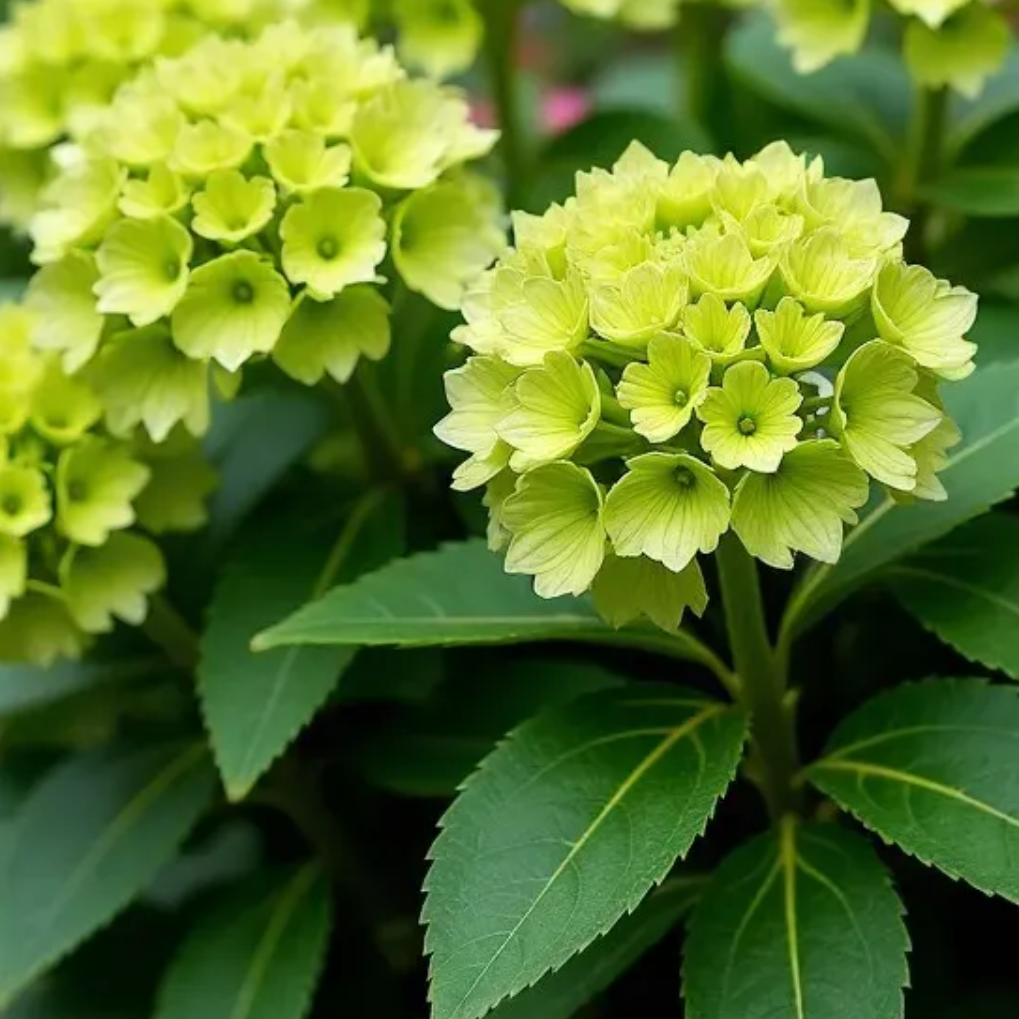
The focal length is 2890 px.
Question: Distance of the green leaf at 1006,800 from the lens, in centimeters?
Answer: 71.5 centimeters

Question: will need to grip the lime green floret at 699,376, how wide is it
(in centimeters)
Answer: 12.9 centimeters

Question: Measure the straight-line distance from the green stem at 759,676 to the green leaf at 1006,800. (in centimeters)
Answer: 7.4 centimeters

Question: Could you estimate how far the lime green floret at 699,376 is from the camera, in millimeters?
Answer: 671 millimeters

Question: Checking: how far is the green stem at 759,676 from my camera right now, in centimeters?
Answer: 74.8 centimeters

